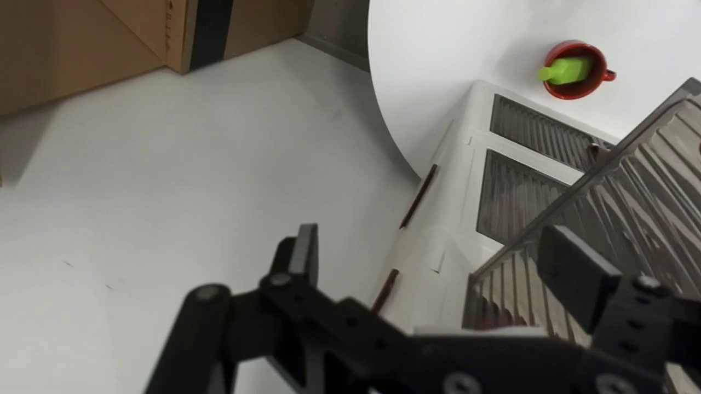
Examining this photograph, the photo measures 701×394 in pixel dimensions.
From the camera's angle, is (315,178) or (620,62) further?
(315,178)

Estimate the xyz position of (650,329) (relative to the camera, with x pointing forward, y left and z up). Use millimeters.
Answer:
(90, -67, -30)

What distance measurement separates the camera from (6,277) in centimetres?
52.5

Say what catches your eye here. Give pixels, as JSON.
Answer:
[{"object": "open door", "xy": [641, 202]}]

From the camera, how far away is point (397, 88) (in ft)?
2.86

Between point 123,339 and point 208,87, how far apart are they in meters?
0.76

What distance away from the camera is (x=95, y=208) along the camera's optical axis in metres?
0.66

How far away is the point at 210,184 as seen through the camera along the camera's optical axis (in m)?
0.79

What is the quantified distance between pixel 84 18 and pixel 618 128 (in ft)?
3.48

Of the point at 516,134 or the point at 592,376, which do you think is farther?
the point at 516,134

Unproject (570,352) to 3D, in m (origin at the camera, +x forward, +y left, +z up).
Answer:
(0.092, -0.050, -0.036)

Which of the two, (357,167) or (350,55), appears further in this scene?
(350,55)

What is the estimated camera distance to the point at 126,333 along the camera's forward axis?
0.51 m

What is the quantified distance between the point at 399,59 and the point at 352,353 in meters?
0.83

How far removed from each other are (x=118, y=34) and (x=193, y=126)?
26.2 centimetres

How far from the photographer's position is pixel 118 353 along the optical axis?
0.49 metres

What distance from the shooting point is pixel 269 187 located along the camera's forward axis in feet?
2.74

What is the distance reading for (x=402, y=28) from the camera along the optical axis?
802mm
